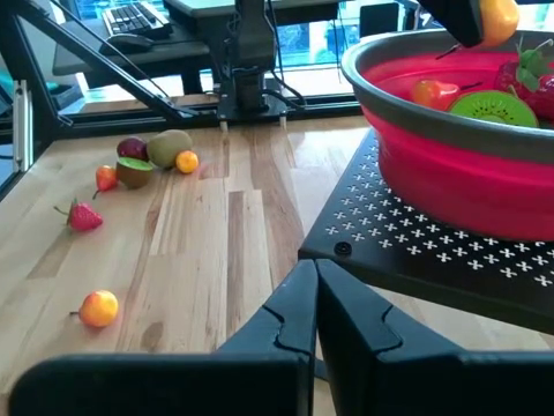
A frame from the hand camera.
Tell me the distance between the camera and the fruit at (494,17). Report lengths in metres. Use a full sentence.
In this image, the depth of the fruit at (494,17) is roughly 0.23m.
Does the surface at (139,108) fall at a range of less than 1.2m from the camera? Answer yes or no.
yes
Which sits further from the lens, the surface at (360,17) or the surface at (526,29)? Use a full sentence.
Checking the surface at (526,29) against the surface at (360,17), the farther from the camera turns out to be the surface at (360,17).
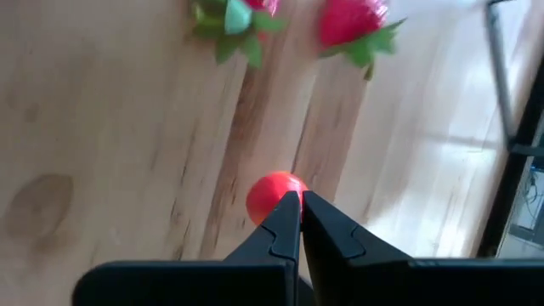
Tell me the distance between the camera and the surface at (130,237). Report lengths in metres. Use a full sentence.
In this image, the depth of the surface at (130,237) is roughly 0.12m.
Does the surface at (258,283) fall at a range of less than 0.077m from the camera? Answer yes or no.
yes
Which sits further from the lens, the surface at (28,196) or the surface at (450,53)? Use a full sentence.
Checking the surface at (450,53) against the surface at (28,196), the farther from the camera turns out to be the surface at (450,53).
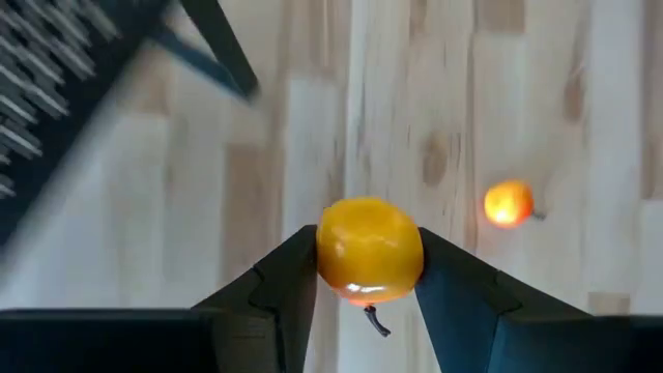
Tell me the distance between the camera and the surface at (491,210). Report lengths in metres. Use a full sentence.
In this image, the depth of the surface at (491,210) is roughly 0.23m.
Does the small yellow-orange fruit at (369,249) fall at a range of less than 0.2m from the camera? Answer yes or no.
yes
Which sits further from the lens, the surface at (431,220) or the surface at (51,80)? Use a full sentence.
Checking the surface at (51,80) against the surface at (431,220), the farther from the camera turns out to be the surface at (431,220).
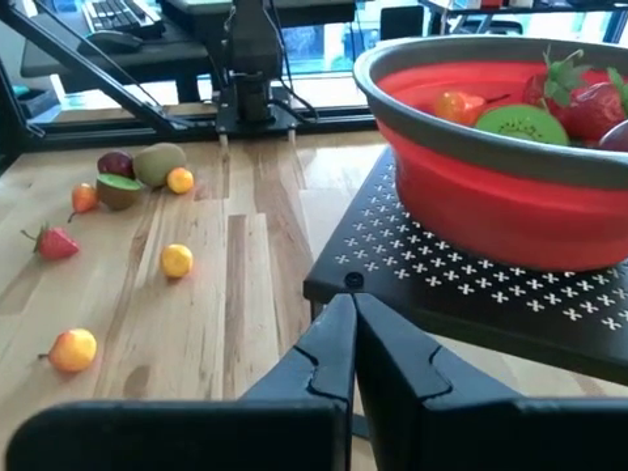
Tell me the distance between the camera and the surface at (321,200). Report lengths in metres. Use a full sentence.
In this image, the depth of the surface at (321,200) is roughly 0.53m.
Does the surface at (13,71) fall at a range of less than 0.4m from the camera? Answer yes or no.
no
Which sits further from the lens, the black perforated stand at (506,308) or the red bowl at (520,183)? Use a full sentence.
Checking the red bowl at (520,183) against the black perforated stand at (506,308), the farther from the camera turns out to be the black perforated stand.
